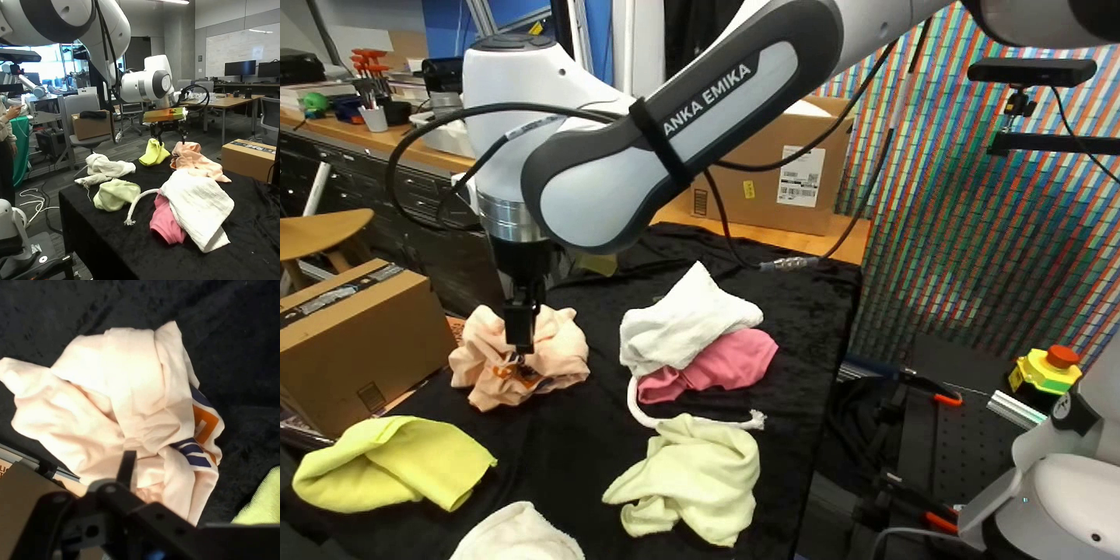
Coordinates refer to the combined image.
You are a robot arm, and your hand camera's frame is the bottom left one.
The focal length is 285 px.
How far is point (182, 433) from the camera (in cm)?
23.8
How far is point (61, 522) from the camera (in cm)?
9.4
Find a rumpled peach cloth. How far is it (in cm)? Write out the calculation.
Position in the image: (116, 408)
Edge pixels: (53, 454), (213, 408)
Span in the image = sqrt((213 - 53)^2 + (454 - 408)^2) = 166 px
Actual span: about 16.1 cm
Depth = focal length * actual span / span in the image = 285 * 16.1 / 166 = 27.6 cm
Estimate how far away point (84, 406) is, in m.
0.28
